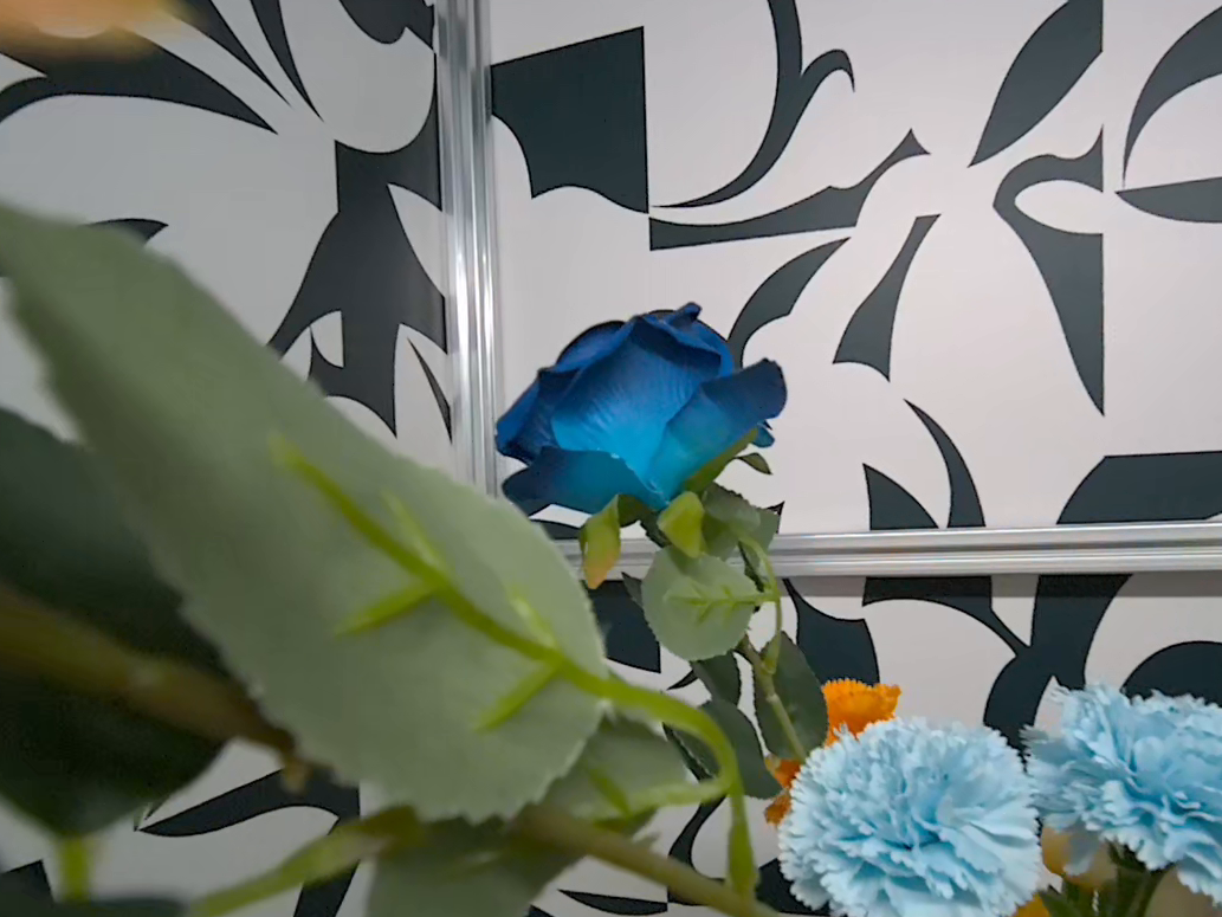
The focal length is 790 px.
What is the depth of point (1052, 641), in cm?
57.4
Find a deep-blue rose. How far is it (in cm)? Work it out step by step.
Location: (640, 404)
Opposite edges: (584, 333), (680, 493)
Size in the image = sqrt((680 - 584)**2 + (493 - 333)**2) = 187 px
Actual size ~ 4.5 cm
Distance = focal length * actual size / size in the image = 790 * 4.5 / 187 = 19.0 cm
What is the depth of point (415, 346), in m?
0.631
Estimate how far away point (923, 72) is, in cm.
56.8
